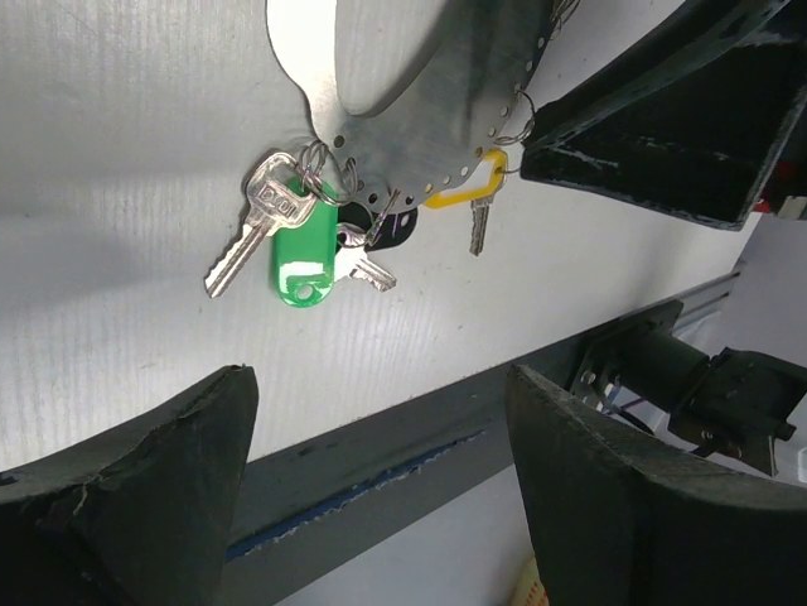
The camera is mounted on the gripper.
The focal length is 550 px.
Which way, right or left, would the yellow-tagged key at (452, 196) travel in the picture if someone kicked it straight away from the green-tagged key at (303, 258)?
=> Right.
After rotating the photo 90 degrees counterclockwise, is the green-tagged key at (303, 258) lower or higher than the yellow-tagged key at (452, 196)?
=> Lower.
